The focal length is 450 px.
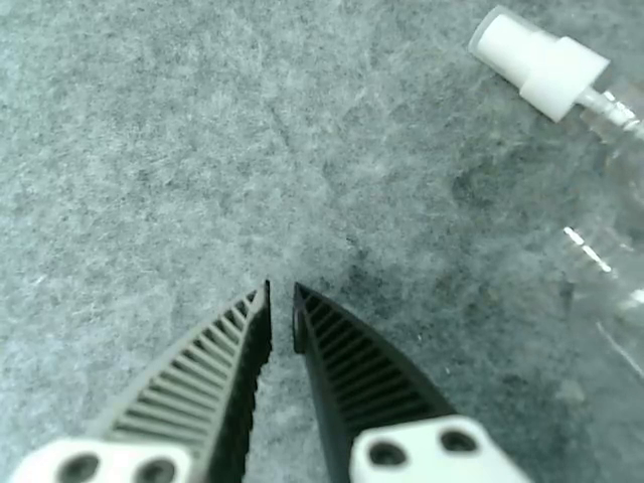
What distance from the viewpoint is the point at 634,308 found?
13.8cm

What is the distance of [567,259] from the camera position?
0.473ft

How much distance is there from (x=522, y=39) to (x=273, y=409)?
14.3cm

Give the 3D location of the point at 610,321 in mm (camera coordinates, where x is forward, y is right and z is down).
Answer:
(140, 89, 23)

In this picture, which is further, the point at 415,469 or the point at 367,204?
the point at 367,204

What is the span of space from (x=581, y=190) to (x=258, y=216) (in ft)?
0.35

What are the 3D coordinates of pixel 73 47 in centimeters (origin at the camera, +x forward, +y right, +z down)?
(16.9, -9.2, -7.3)

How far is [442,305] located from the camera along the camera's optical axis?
14.5cm

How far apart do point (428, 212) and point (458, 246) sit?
0.01m

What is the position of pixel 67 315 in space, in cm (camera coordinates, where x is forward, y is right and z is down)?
(15.5, -8.6, 2.4)

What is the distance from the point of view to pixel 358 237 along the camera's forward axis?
15.1 centimetres

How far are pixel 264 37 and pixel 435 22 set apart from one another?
0.199 feet

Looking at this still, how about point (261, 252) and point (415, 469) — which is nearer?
point (415, 469)

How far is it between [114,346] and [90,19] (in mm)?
121

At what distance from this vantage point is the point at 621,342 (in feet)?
0.46

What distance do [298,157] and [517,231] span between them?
0.251 feet

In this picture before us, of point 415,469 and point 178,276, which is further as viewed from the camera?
point 178,276

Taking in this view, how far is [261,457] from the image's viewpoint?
143mm

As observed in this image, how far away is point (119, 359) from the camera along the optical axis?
15.1 centimetres

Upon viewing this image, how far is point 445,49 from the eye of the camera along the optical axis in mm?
158

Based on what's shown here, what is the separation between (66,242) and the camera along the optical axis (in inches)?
6.24
